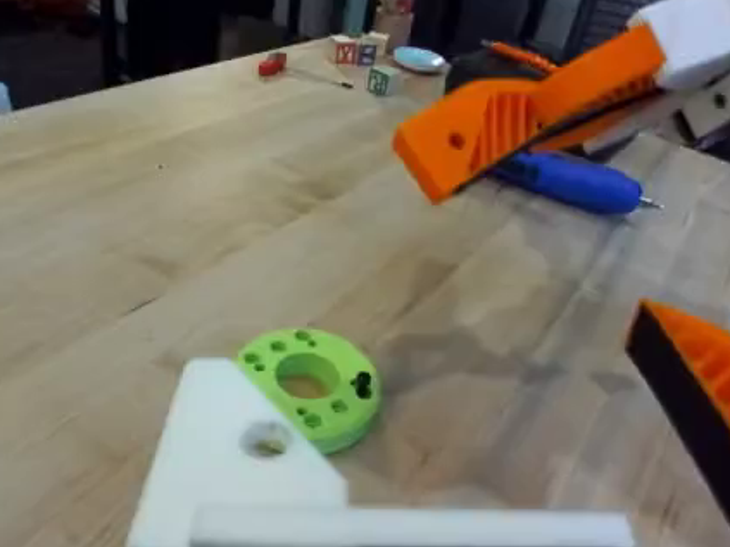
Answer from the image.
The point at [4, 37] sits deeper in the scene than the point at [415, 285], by 106.9 inches.
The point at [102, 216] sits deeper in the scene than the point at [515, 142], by 7.8 inches.
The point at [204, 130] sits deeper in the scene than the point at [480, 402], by 10.2 inches.
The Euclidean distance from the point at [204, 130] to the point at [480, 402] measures 16.8 inches.
